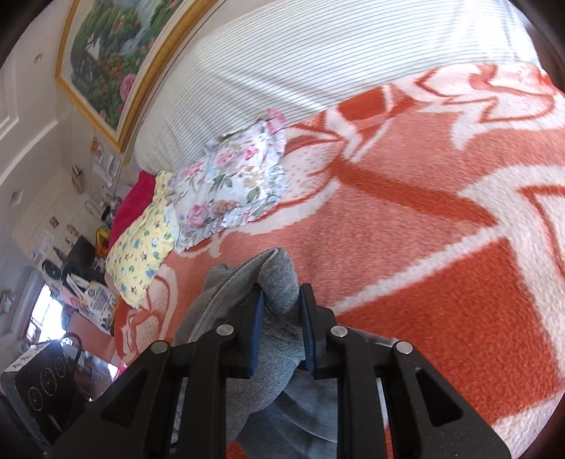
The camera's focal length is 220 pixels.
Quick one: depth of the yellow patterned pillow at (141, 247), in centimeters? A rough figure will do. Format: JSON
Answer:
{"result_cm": 62}
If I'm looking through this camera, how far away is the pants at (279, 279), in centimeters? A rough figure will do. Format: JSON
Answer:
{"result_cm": 11}
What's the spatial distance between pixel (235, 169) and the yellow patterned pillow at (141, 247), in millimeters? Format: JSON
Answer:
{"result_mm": 431}
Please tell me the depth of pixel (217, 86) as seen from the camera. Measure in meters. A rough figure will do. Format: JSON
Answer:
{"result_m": 0.44}
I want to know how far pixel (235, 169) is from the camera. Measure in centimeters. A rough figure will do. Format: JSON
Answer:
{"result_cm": 48}
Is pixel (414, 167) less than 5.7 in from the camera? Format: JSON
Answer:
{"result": false}
